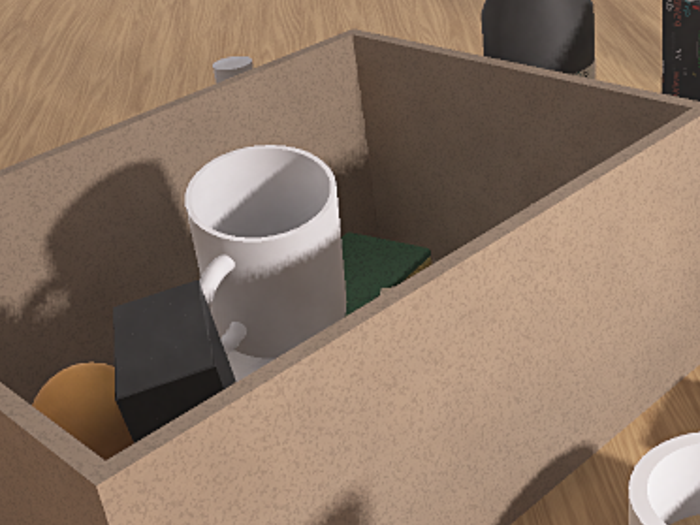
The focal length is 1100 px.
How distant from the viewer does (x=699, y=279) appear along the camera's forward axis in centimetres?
64.8

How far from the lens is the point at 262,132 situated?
2.520ft

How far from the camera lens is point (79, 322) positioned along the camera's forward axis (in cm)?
71.1

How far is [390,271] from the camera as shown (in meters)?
0.77

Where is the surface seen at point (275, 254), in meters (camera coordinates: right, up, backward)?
(-0.039, 0.004, -0.583)

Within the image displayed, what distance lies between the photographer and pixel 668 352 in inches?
25.52

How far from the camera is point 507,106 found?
2.337 feet

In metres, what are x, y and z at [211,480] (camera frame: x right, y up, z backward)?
(-0.053, -0.084, -0.423)

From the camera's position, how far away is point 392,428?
0.49 meters

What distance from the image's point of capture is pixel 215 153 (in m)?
0.75

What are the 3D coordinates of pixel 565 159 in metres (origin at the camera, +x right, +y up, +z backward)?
(0.137, 0.066, -0.693)

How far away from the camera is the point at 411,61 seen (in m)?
0.76
